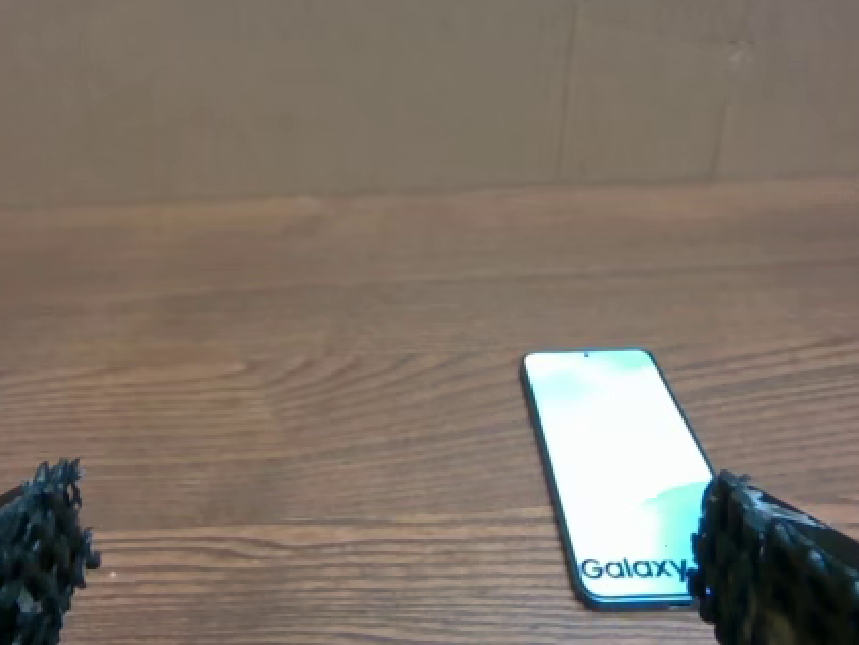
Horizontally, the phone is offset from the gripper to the right.
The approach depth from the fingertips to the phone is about 16cm.
